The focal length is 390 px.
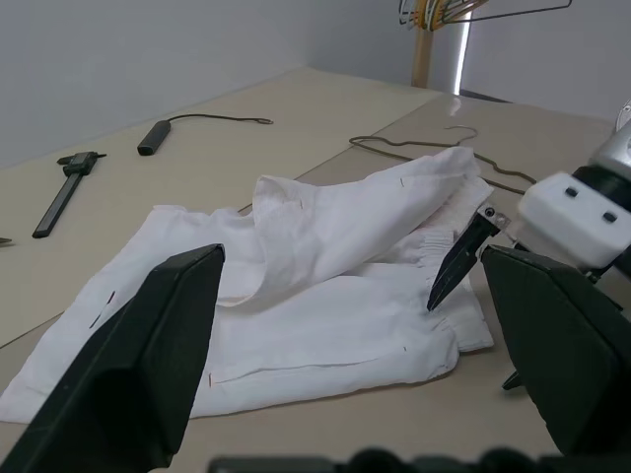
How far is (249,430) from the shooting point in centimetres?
26.1

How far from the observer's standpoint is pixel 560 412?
0.235 ft

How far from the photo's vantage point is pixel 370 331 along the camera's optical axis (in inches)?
12.45

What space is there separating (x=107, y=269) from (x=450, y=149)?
1.218ft

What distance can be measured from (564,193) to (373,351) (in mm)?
173

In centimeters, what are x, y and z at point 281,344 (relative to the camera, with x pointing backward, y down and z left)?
(-31.1, 8.8, 2.6)

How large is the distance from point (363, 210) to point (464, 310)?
0.129 metres

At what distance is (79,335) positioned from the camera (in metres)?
0.329

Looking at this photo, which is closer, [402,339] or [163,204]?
[402,339]

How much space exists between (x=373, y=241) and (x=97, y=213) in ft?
1.178

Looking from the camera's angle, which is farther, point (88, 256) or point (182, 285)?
point (88, 256)

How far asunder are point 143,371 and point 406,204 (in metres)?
0.336

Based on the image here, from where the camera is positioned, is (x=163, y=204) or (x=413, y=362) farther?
(x=163, y=204)

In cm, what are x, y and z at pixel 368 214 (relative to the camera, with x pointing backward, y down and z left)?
(-37.2, -2.0, -5.1)

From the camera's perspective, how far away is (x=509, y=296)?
92 millimetres

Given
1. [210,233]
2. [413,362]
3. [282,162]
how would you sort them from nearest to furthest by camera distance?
[413,362] < [210,233] < [282,162]

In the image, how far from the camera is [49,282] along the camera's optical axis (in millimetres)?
391

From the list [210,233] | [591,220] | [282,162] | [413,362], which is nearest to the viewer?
[591,220]

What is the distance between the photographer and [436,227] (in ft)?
1.324

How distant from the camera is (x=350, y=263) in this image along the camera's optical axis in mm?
368

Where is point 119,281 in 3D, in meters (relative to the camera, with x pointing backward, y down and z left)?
(-0.379, 0.045, 0.190)

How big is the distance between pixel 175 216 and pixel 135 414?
405 mm

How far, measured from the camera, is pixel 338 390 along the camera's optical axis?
0.278 meters
